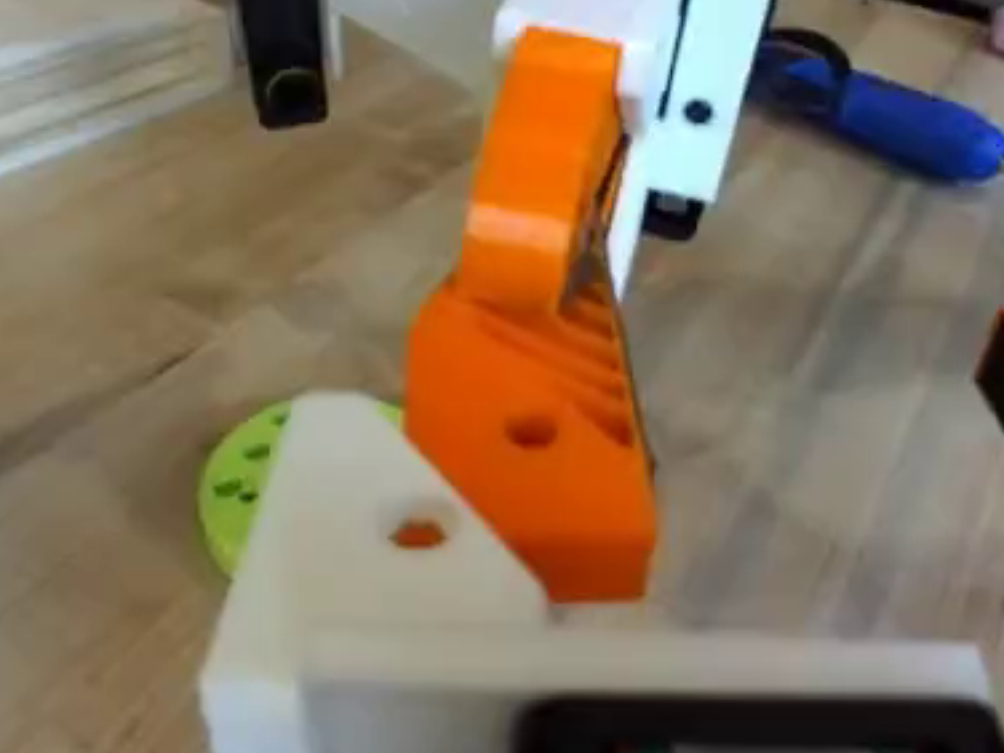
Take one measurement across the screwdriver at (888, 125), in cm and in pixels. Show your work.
True span ≈ 4.5 cm
Endpoints: (876, 152), (906, 87)
Span in pixels = √((906 − 876)² + (152 − 87)²) = 72 px
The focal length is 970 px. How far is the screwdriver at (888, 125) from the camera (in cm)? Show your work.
Distance from the camera = focal length × true span ÷ span in pixels = 970 × 4.5 ÷ 72 = 60.6 cm
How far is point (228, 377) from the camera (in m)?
0.426
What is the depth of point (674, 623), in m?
0.343
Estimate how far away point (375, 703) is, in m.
0.088
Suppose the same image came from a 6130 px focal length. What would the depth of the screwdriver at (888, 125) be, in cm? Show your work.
Distance from the camera = focal length × true span ÷ span in pixels = 6130 × 4.5 ÷ 72 = 383.1 cm
